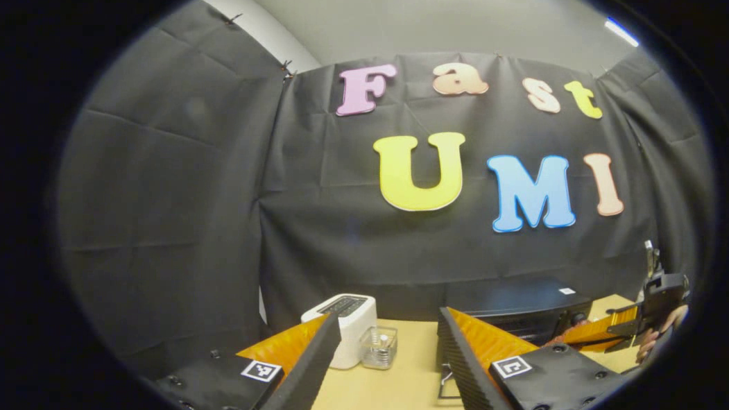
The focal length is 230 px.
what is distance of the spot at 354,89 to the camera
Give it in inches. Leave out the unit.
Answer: 37.6
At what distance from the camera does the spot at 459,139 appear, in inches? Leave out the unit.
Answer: 29.8
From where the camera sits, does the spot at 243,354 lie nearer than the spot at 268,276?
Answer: Yep.
